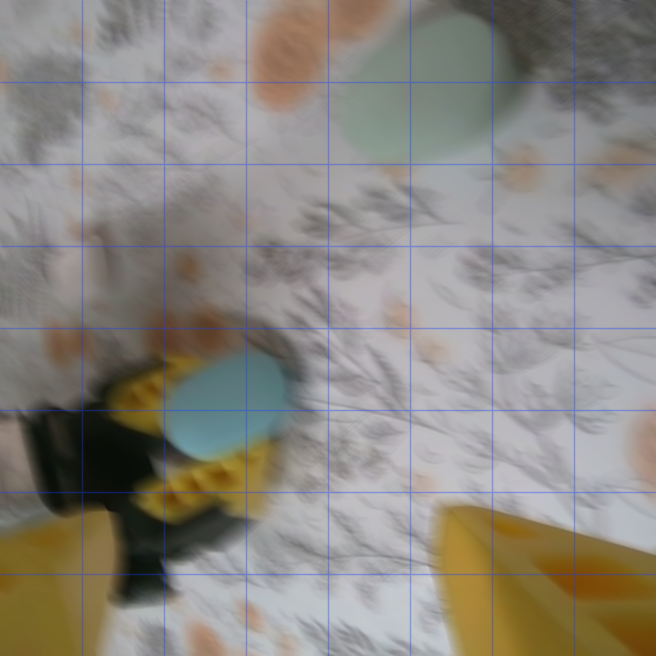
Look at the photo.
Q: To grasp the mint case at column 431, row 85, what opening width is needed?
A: 2.4 inches, roughly.
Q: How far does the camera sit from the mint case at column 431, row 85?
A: 6.7 inches.
